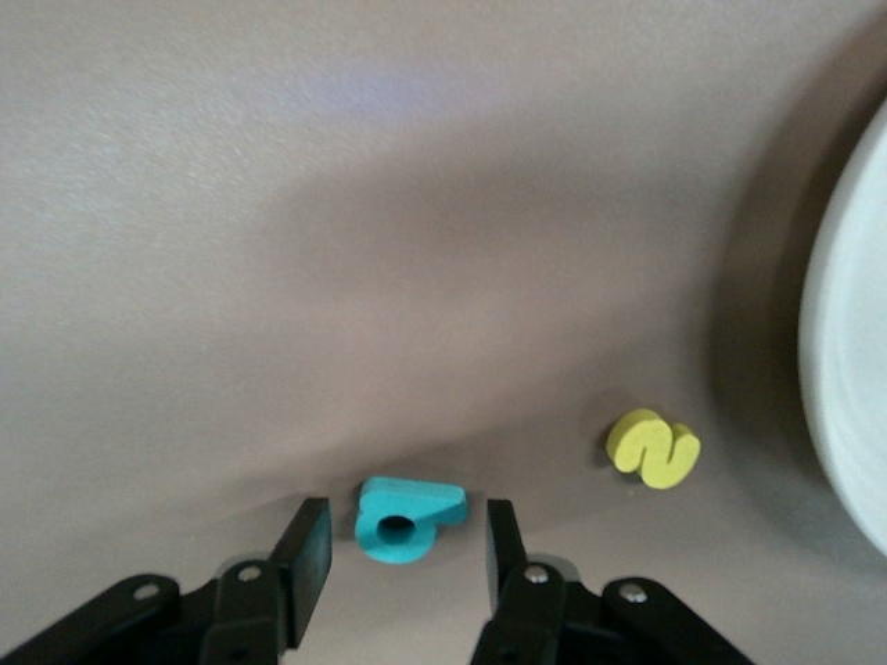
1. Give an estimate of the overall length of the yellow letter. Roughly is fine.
3 centimeters.
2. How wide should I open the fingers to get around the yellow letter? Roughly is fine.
That'd be about 2 centimeters.
